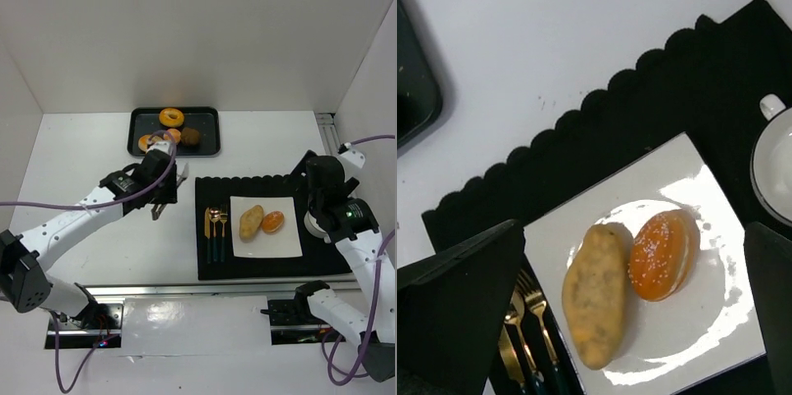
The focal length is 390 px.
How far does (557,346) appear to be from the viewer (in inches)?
16.36

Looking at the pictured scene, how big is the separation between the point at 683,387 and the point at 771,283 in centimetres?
28.6

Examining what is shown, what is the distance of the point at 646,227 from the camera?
352 millimetres

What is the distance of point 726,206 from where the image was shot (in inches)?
13.76

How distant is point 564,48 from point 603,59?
0.054m

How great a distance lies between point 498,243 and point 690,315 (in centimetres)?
27.4

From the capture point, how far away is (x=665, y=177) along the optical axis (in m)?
0.375

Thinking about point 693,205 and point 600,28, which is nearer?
point 693,205

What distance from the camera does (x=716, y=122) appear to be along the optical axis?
0.370 meters

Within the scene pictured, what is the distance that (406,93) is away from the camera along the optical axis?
543 millimetres

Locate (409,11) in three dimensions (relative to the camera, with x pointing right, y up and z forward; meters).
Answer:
(-0.257, 0.261, 0.562)

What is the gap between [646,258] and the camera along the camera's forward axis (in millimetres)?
338

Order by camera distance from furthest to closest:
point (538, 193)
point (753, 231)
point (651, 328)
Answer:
point (538, 193) > point (651, 328) > point (753, 231)

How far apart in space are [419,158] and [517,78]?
0.548 feet

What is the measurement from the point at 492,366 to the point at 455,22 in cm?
43.1

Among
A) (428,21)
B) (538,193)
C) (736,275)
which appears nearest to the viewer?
(736,275)

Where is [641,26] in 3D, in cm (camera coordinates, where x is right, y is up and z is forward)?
(5.2, 19.1, 41.9)

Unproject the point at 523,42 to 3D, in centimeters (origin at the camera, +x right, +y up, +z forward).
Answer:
(-8.6, 19.1, 48.0)

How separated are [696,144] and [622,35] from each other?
15.9 cm

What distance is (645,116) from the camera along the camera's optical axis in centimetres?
40.2

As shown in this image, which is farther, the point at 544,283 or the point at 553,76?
the point at 553,76

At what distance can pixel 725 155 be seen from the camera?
362 millimetres

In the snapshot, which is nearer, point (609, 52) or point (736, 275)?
point (736, 275)
